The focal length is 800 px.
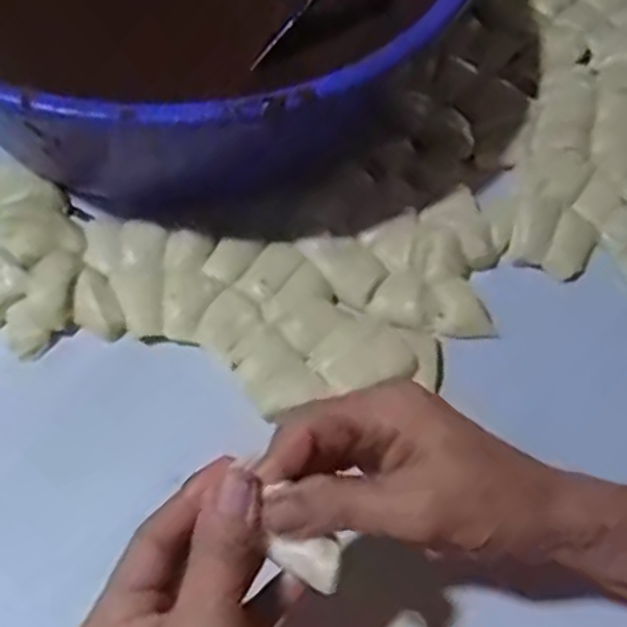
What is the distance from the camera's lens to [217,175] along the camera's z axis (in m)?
0.541

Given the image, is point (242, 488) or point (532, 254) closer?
point (242, 488)

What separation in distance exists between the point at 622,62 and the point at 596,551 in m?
0.463

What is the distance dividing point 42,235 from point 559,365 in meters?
0.407

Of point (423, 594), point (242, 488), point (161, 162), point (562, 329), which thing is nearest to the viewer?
point (242, 488)

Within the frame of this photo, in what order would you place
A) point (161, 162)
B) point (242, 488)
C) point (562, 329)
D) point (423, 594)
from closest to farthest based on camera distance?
point (242, 488) < point (423, 594) < point (161, 162) < point (562, 329)

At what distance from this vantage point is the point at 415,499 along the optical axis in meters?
0.310

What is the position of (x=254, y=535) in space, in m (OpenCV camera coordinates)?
(-0.023, 0.085, 0.303)

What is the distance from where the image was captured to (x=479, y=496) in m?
0.312

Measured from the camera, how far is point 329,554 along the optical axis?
1.038ft

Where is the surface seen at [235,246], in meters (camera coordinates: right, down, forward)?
(-0.052, -0.045, 0.540)

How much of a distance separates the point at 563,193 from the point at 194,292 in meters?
0.276

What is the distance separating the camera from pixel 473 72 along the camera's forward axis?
2.103 ft

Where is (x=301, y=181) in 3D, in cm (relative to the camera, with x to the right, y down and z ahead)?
(-0.9, -9.3, 56.7)

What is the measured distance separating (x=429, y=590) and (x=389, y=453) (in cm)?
16.6

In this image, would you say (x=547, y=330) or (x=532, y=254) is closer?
(x=532, y=254)

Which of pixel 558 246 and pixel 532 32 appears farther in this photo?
pixel 532 32

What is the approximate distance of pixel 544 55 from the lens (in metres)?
0.669

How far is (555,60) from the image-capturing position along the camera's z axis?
665 millimetres

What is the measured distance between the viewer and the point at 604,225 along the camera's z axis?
0.582 meters

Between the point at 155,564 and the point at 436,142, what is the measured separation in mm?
406

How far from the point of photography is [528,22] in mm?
681

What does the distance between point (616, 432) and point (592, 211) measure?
7.27 inches
